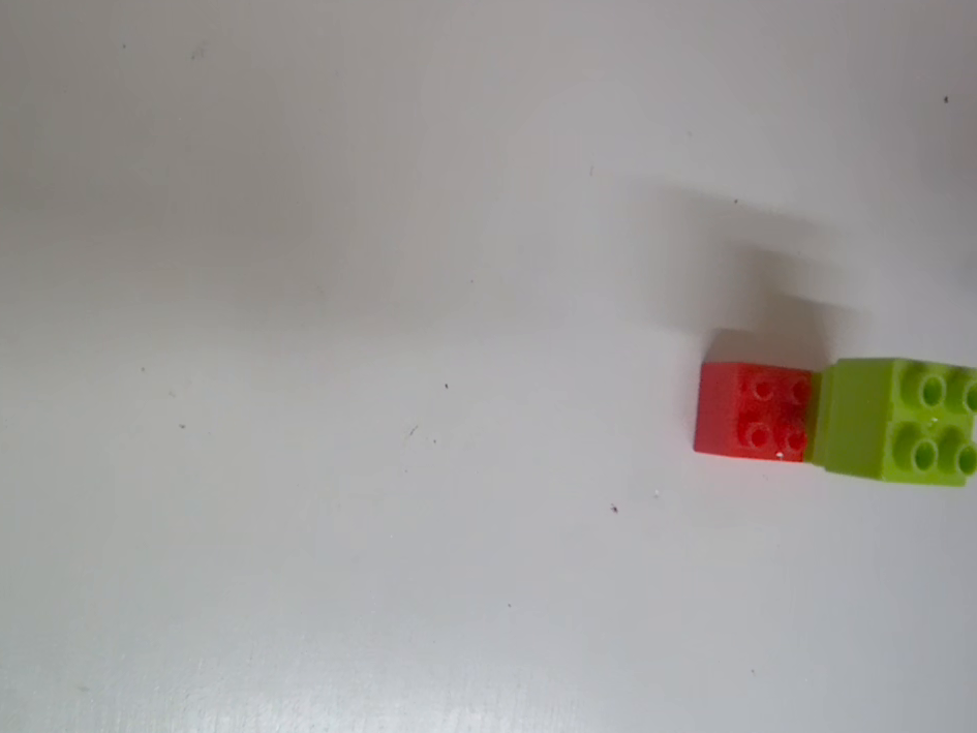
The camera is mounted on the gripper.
Q: Is the breadth of the small red plastic brick at (751, 396) smaller than 6.5 centimeters? Format: JSON
A: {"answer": true}
Q: Tell me how far into the scene the green brick at (895, 409) sits, measured from the camera. [cm] Format: JSON
A: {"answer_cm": 22.0}
